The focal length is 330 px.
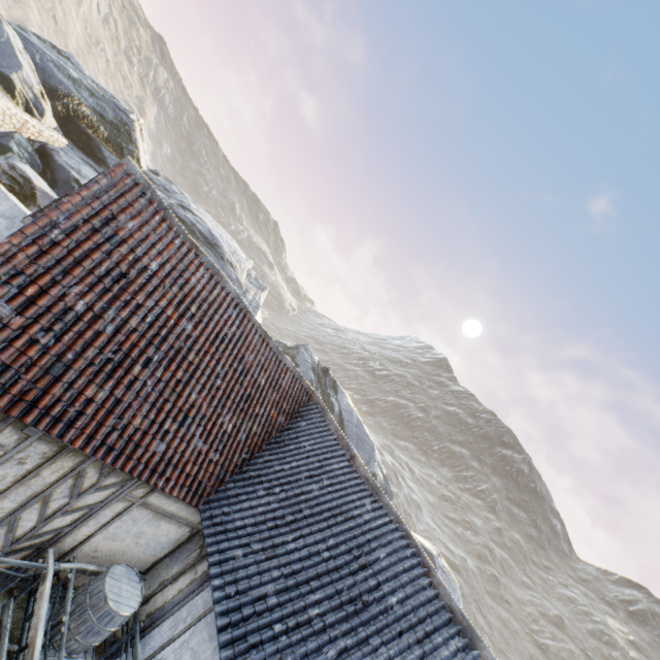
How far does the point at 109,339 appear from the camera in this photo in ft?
18.1

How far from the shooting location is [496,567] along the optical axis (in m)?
55.3

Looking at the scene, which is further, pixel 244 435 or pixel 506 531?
pixel 506 531

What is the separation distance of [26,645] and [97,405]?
3.96 meters

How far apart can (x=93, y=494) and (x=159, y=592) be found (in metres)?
2.91

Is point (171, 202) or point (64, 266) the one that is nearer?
point (64, 266)

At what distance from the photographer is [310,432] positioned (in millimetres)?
9281

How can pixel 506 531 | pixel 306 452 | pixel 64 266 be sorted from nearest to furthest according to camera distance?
pixel 64 266
pixel 306 452
pixel 506 531

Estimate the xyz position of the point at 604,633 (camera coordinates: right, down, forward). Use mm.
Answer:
(48876, 54011, 58688)

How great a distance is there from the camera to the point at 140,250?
6.12 metres

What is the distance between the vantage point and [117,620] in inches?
230

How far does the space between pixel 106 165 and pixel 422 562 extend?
2513 centimetres

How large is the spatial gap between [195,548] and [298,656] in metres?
3.30

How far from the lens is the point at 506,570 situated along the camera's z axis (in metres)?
57.9

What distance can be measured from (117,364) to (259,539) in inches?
166

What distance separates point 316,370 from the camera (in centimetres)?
2744

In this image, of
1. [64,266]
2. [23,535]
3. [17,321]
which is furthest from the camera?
[23,535]

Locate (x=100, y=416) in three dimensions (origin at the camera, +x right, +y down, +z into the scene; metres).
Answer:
(-3.65, 1.37, 5.25)

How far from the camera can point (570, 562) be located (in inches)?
3127

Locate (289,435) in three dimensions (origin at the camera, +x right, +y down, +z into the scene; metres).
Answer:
(-1.13, 2.92, 9.12)

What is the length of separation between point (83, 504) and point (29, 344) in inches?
118

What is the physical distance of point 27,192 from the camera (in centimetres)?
1156
